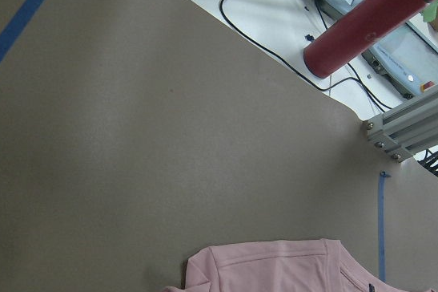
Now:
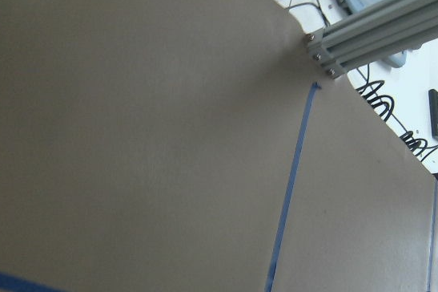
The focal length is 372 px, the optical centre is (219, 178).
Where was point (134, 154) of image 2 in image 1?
out of view
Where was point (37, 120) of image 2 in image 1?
out of view
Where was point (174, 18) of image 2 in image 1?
[223, 219]
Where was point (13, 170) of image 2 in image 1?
out of view
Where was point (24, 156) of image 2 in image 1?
out of view
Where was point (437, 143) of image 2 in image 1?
out of view
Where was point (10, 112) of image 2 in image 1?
out of view
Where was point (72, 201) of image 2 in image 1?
out of view
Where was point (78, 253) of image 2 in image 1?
out of view
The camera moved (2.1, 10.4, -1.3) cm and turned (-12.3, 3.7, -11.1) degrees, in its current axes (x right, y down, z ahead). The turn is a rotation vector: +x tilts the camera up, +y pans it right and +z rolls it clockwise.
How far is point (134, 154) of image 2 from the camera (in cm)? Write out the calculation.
Match in image 1: out of view, so can't triangulate
Estimated depth ≈ 28.7 cm
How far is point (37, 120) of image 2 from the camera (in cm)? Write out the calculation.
Match in image 1: out of view, so can't triangulate
Estimated depth ≈ 24.6 cm
